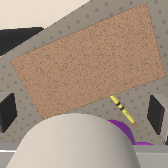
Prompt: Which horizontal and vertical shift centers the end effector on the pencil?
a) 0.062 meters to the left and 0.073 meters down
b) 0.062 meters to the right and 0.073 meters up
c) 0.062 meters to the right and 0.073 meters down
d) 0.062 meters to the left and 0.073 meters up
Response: c) 0.062 meters to the right and 0.073 meters down

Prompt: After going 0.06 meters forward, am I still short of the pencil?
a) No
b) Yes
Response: b) Yes

